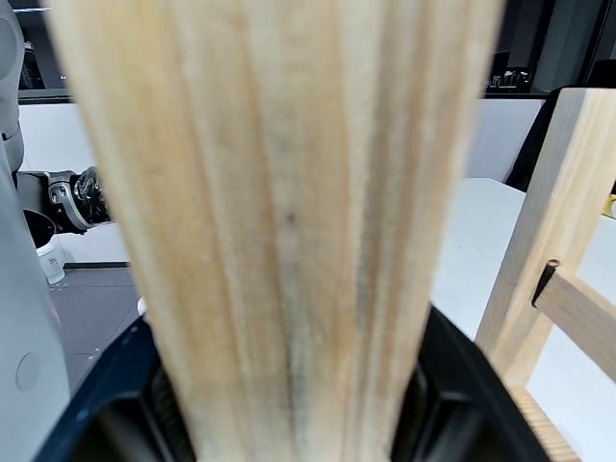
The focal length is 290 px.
Operator: What's the range from the camera to pixel column 250, row 435?
Options: 10.0 cm | 6.5 cm | 15.2 cm
Robot: 6.5 cm
Operator: Give me the depth of pixel column 238, row 135.
Options: 17.8 cm | 9.0 cm | 2.3 cm | 4.5 cm
Robot: 4.5 cm
Operator: Depth comparison between pixel column 224, row 442 and pixel column 604, row 346: which is farther?
Options: pixel column 224, row 442 | pixel column 604, row 346
Robot: pixel column 604, row 346
Operator: Need to know the nearer one: pixel column 362, row 82 or pixel column 540, row 331.
Options: pixel column 540, row 331 | pixel column 362, row 82
Robot: pixel column 362, row 82
Operator: the depth at pixel column 374, row 146?
Options: 4.6 cm | 9.7 cm
Robot: 4.6 cm
Operator: Calculate the distance from pixel column 374, row 146 to pixel column 362, row 82.
Robot: 0.9 cm
